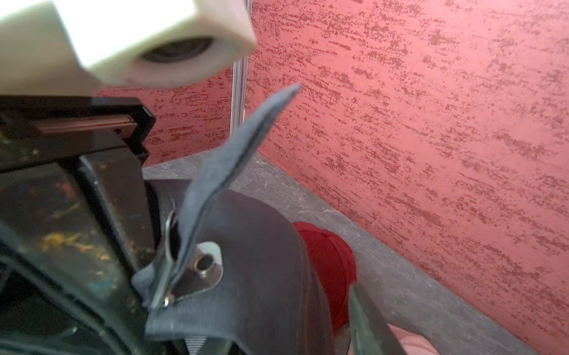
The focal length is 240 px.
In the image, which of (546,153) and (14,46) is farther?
(546,153)

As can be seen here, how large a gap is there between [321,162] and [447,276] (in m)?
0.385

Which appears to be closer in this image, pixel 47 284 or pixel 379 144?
pixel 47 284

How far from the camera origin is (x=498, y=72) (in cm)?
35.3

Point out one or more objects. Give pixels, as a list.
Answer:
- strap [228, 159]

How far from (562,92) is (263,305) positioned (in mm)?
490

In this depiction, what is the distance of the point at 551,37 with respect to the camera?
302 millimetres

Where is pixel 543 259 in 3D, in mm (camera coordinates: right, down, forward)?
(439, 130, 388)

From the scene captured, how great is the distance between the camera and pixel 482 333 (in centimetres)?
45.3

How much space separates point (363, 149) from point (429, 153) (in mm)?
147

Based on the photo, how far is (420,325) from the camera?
0.450 metres

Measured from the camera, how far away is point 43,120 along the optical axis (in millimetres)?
86

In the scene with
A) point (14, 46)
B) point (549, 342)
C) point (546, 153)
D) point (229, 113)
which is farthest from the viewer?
point (229, 113)

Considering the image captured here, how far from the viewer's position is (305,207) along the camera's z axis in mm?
668

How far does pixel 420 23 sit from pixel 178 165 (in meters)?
0.680

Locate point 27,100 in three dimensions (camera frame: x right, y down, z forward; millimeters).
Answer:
(-82, -23, 81)

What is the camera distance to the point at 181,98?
0.740 metres

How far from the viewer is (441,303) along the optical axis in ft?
1.615
